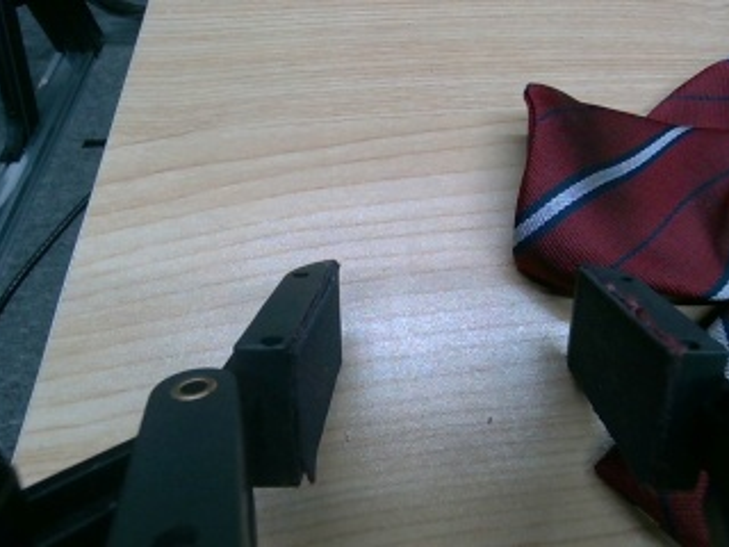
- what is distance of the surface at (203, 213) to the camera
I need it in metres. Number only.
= 0.133
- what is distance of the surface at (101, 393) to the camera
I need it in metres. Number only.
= 0.110
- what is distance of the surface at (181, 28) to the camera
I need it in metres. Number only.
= 0.174
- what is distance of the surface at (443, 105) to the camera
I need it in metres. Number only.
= 0.148
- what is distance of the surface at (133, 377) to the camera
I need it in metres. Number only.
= 0.112
